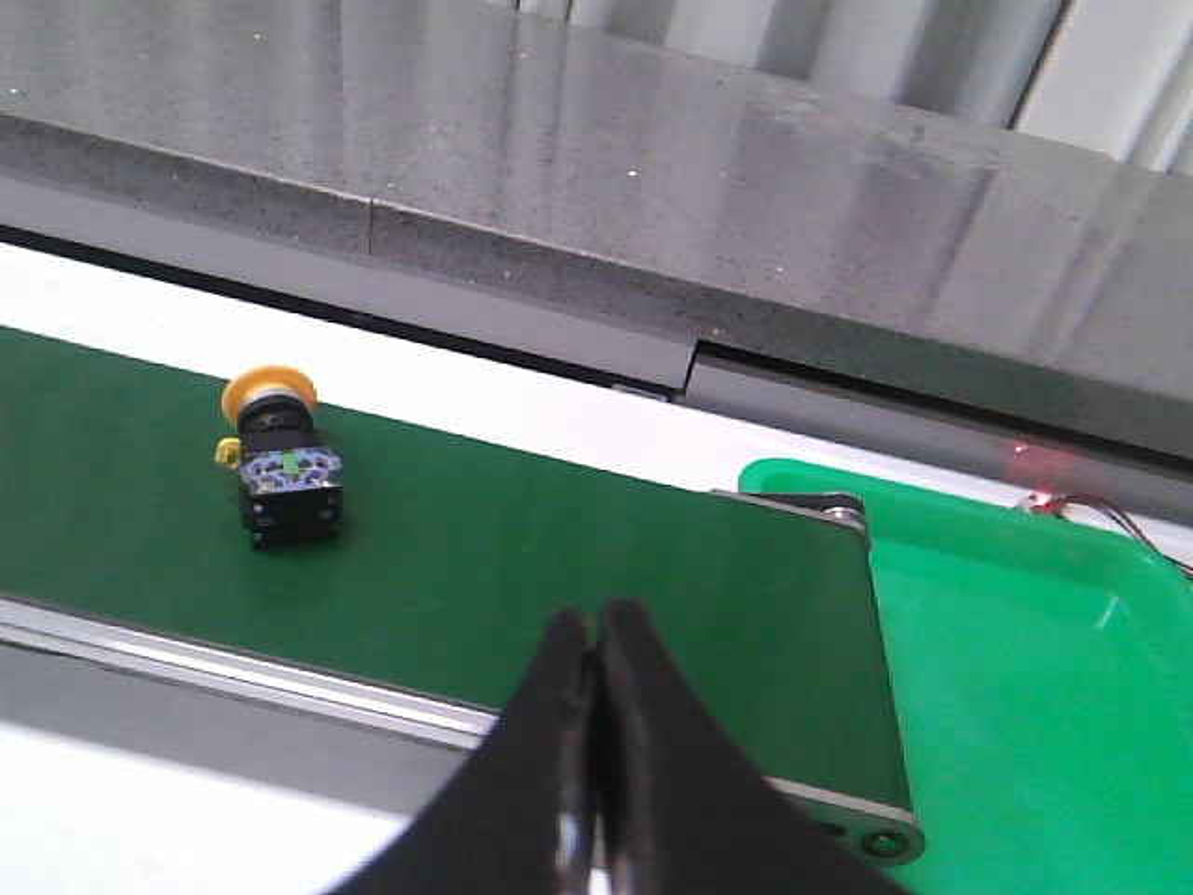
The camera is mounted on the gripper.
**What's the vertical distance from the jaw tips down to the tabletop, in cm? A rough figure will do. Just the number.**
23

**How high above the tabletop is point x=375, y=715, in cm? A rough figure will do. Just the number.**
5

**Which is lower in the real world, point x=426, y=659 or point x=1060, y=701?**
point x=1060, y=701

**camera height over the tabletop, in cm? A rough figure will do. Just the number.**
33

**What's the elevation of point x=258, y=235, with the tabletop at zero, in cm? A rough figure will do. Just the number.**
5

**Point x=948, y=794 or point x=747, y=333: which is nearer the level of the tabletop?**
point x=948, y=794

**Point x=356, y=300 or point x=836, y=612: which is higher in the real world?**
point x=836, y=612

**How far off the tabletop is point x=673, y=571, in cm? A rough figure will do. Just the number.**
7

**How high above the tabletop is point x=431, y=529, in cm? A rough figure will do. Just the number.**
7

